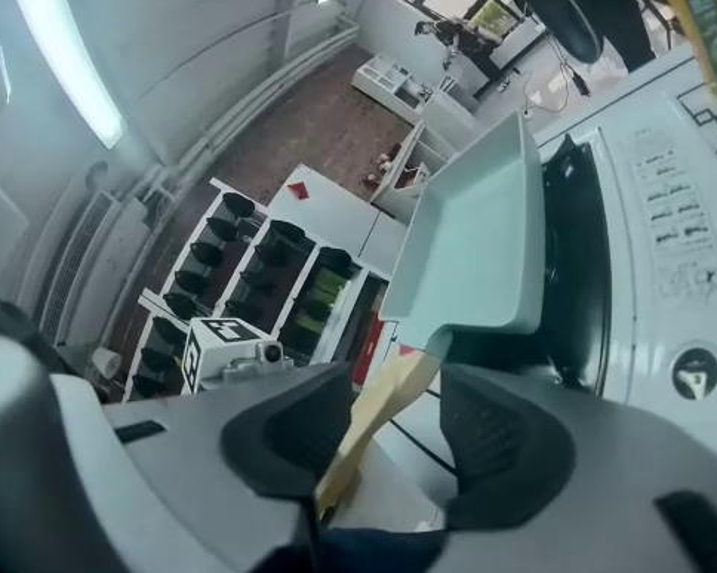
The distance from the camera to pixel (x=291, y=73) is 2.07m.
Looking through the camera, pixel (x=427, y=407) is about 0.29m away.
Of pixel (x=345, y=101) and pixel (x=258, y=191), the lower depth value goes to pixel (x=258, y=191).
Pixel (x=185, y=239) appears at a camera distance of 2.00m.
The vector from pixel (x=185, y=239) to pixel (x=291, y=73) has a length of 2.34m.
